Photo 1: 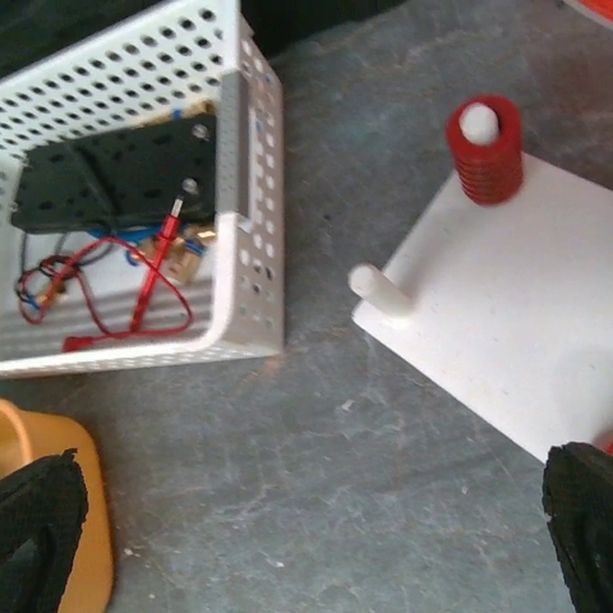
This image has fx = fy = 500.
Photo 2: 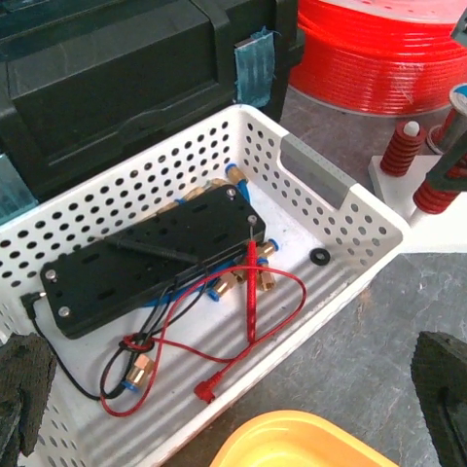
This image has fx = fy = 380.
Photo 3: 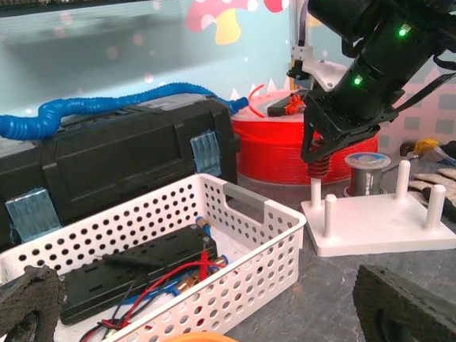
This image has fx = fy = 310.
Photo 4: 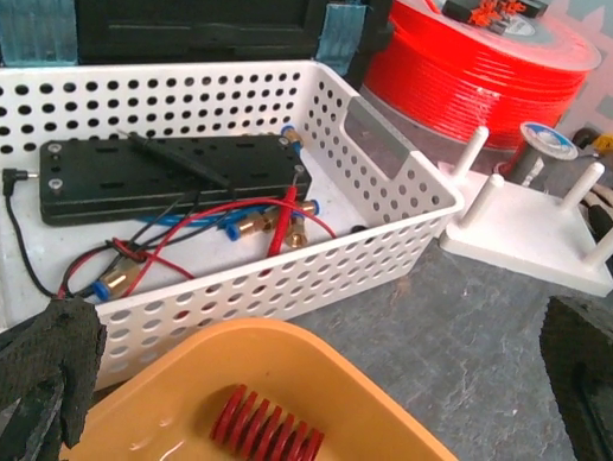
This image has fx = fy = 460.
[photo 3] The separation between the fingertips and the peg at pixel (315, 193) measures 41.3cm.
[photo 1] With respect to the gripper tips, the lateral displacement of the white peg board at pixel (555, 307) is 11.5cm to the right.
